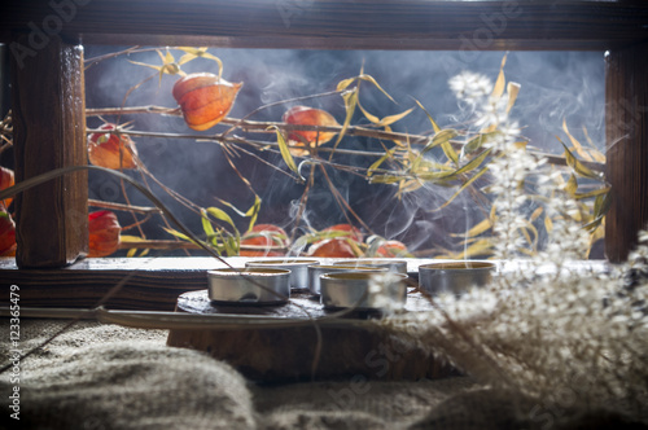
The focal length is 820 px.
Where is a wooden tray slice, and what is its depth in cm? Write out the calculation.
Position in the image: (302, 345)
Opposite edges: (170, 332), (455, 371)
Span in pixels = √((455 − 170)² + (371 − 332)²) = 288 px
Actual span ≈ 12.6 cm
Depth = focal length × actual span ÷ span in pixels = 820 × 12.6 ÷ 288 = 35.9 cm
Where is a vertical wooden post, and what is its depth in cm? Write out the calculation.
Position in the image: (48, 152)
Opposite edges: (51, 38), (53, 266)
Span in pixels = √((53 − 51)² + (266 − 38)²) = 228 px
Actual span ≈ 12.5 cm
Depth = focal length × actual span ÷ span in pixels = 820 × 12.5 ÷ 228 = 45.0 cm
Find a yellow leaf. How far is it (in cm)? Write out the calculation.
Position in the image: (349, 114)
Opposite edges: (332, 157), (355, 88)
Span in pixels = √((355 − 332)² + (157 − 88)²) = 73 px
Actual span ≈ 4.5 cm
Depth = focal length × actual span ÷ span in pixels = 820 × 4.5 ÷ 73 = 50.5 cm
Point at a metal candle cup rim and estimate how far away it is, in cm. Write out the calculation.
Position in the image: (358, 289)
Opposite edges: (322, 290), (406, 286)
Span in pixels = √((406 − 322)² + (290 − 286)²) = 84 px
Actual span ≈ 3.8 cm
Depth = focal length × actual span ÷ span in pixels = 820 × 3.8 ÷ 84 = 37.1 cm
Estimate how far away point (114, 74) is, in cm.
66.4
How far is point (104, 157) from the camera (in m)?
0.551
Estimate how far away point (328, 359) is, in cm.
35.9
